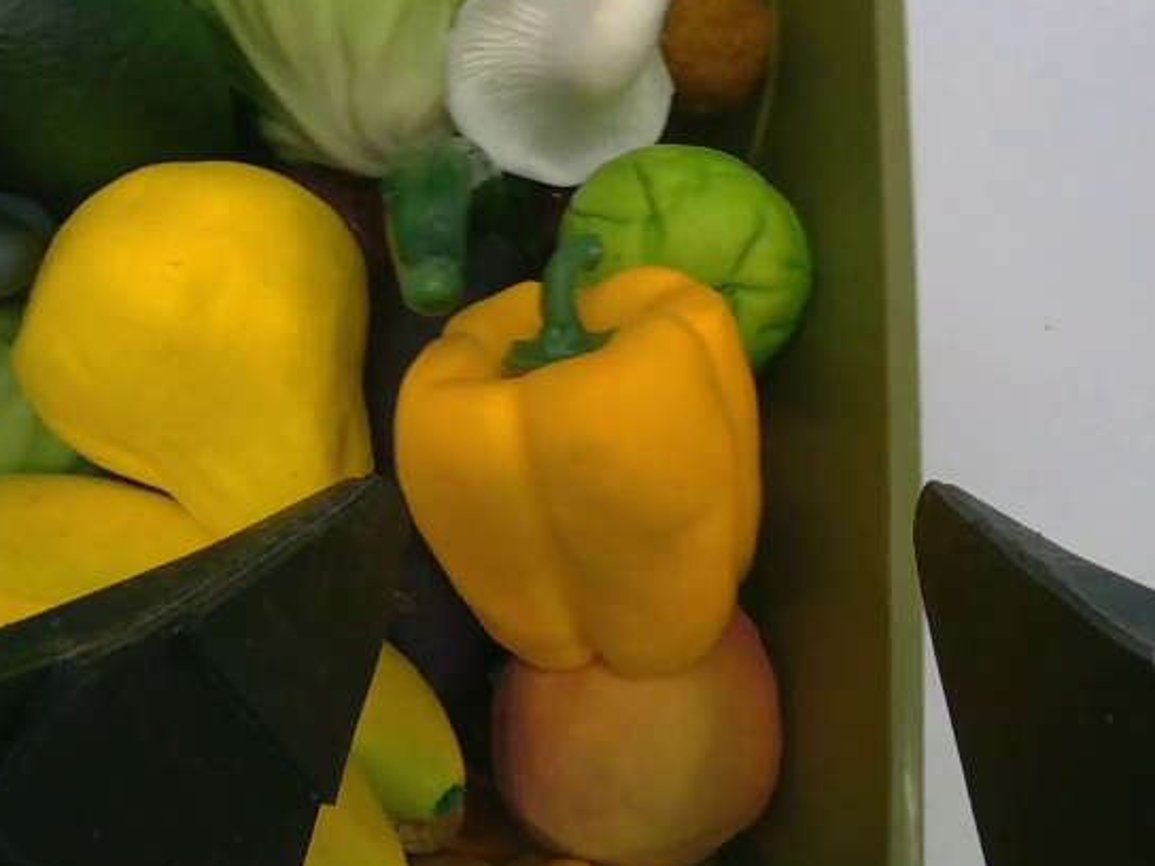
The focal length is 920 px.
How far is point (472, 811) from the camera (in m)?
0.228
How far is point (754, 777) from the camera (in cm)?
21.5
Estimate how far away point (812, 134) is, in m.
0.254
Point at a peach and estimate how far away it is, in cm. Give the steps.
Position in the image: (635, 756)
Opposite edges: (499, 787), (779, 726)
Size in pixels = sqrt((779 - 499)^2 + (787 - 726)^2) = 287 px
Actual size: about 6.8 cm
Depth = focal length * actual size / size in pixels = 920 * 6.8 / 287 = 21.8 cm
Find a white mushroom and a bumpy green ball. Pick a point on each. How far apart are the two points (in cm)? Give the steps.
White mushroom: pixel (555, 60), depth: about 22.8 cm
Bumpy green ball: pixel (686, 213), depth: about 22.2 cm
Difference in the image plane: about 5.1 cm
Depth difference = 22.8 - 22.2 = 0.6 cm
Straight-line distance = sqrt(difference in the image plane^2 + depth difference^2) = sqrt(5.1^2 + 0.6^2) = 5.1 cm
